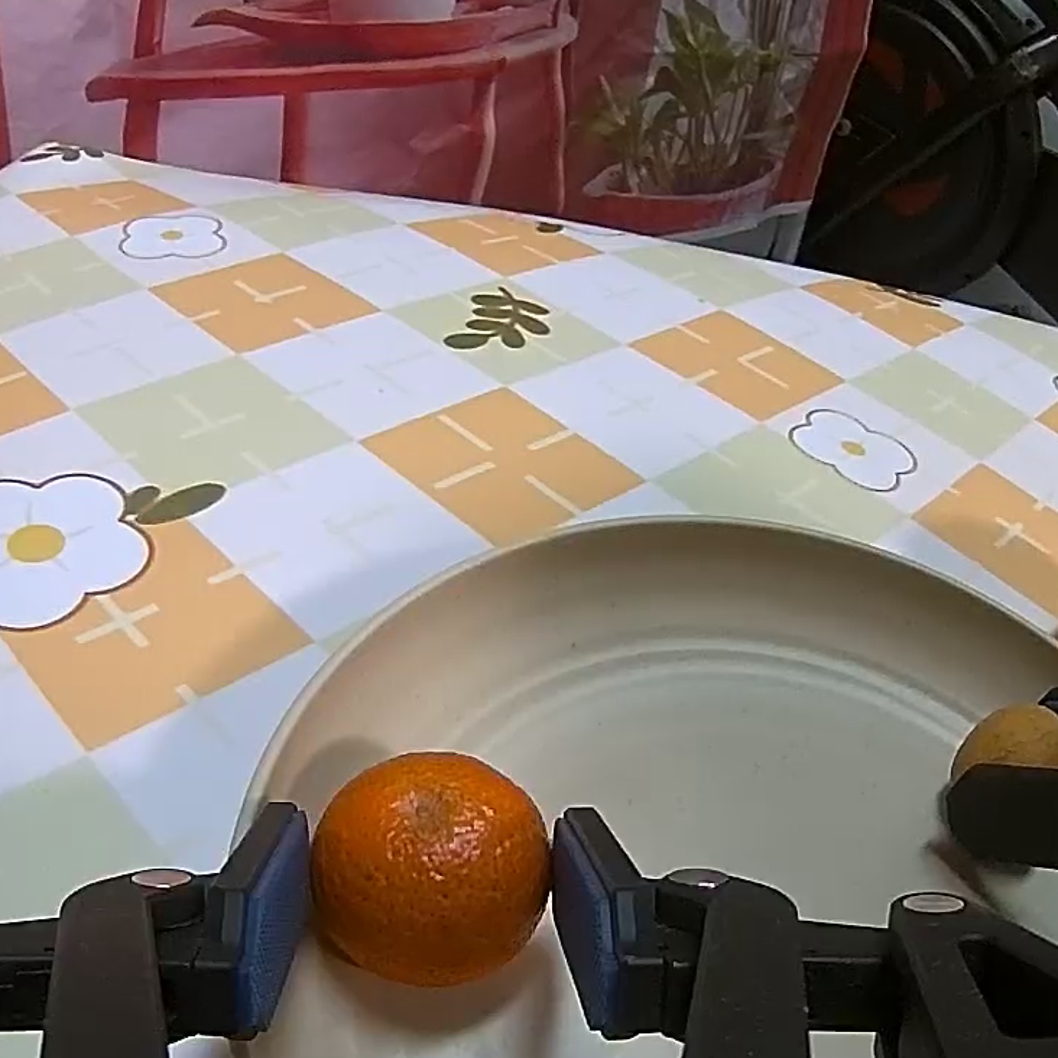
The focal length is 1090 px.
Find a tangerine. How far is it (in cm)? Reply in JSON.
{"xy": [429, 849], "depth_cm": 14.8}
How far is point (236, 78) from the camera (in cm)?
69.1
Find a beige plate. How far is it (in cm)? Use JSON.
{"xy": [759, 698], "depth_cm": 21.8}
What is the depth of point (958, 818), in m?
0.19
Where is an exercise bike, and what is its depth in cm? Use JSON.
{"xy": [944, 182], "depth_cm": 120.1}
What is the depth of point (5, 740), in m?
0.20
